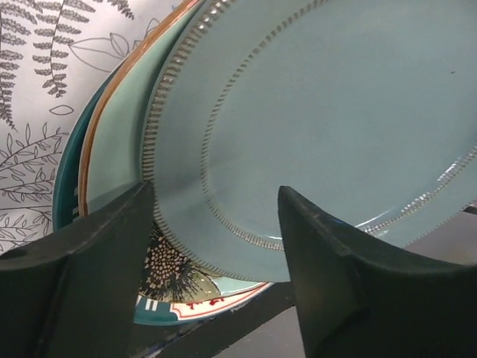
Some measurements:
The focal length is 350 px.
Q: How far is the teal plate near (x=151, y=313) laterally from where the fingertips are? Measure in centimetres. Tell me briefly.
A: Should be 3.6 cm to the left.
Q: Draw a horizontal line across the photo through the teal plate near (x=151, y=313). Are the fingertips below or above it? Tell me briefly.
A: The fingertips appear above the teal plate near (x=151, y=313) in the photo.
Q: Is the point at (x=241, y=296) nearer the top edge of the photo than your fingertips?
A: No.
